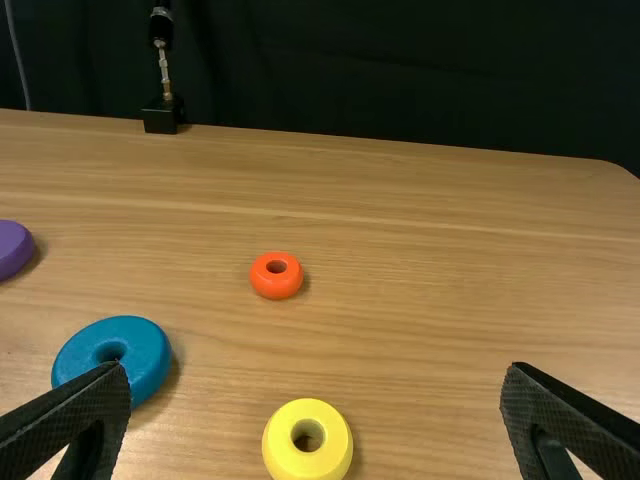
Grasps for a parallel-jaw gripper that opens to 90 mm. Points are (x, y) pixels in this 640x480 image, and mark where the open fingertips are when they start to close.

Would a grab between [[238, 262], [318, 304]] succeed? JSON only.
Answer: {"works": true}

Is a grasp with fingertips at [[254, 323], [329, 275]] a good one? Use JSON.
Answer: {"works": false, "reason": "slips"}

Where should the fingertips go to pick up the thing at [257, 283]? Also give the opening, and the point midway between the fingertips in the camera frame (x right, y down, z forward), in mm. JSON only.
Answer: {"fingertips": [[237, 281], [314, 283]], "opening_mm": 64, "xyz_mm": [-31, 34, 324]}

